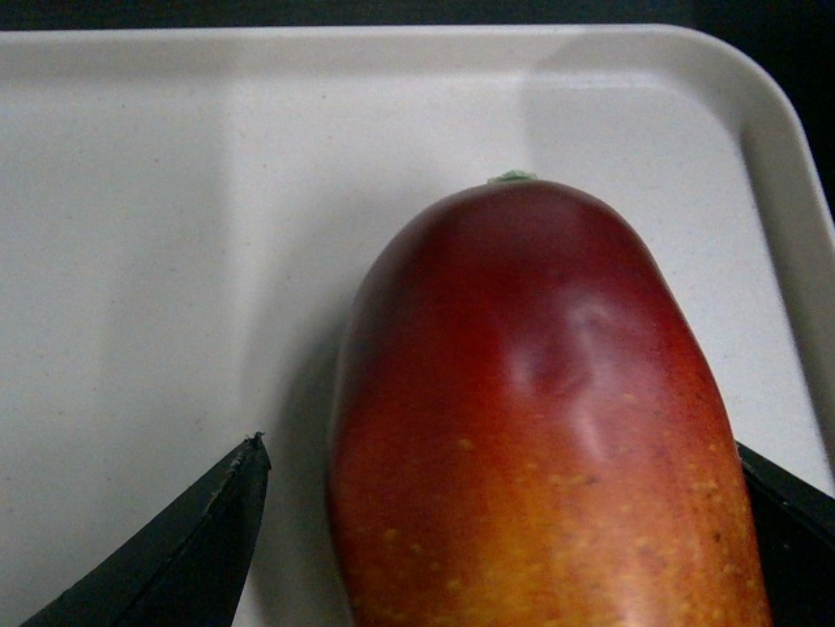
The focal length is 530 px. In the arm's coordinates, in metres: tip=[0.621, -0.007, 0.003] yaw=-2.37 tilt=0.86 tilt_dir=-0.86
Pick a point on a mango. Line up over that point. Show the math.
Mango: at (535, 418)
Where the gripper would land: (475, 444)
Error right in the picture ≈ 0.003 m
Error up in the picture ≈ -0.001 m
Picture right, in the arm's axes = (cos(yaw), sin(yaw)) = (cos(-2.37), sin(-2.37)) = (-0.717, -0.697)
Picture up, in the arm's axes = (-sin(yaw), cos(yaw)) = (0.697, -0.717)
Move = error right × picture right + error up × picture up = 0.003 × (-0.717, -0.697) + (-0.001) × (0.697, -0.717) = (-0.003, -0.001) m
Target = tip + move = (0.621, -0.007) + (-0.003, -0.001) = (0.618, -0.008) m
Length of the move = √((-0.003)² + (-0.001)²) = 0.003 m
Lined up before moving (within 0.02 m)? 0.003 < 0.02, so yes
